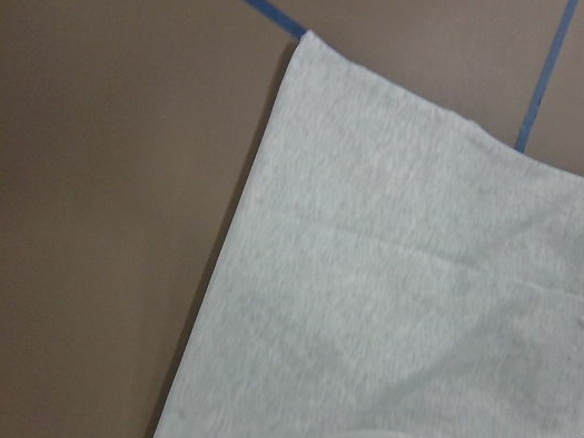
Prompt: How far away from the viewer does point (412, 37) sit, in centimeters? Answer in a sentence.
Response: Along the camera's viewing axis, point (412, 37) is 39.6 centimeters out.

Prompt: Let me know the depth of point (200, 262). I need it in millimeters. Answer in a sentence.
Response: From where the picture was taken, point (200, 262) is about 325 millimeters away.

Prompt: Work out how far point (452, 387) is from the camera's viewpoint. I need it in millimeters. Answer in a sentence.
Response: Measured from the camera, point (452, 387) is 371 millimeters away.

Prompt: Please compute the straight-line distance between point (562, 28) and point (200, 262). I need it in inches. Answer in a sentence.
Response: The straight-line distance between point (562, 28) and point (200, 262) is 14.8 inches.

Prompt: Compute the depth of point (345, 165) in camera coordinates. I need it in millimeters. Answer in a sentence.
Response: Along the camera's viewing axis, point (345, 165) is 363 millimeters out.

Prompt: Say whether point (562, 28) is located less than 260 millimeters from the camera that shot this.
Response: No

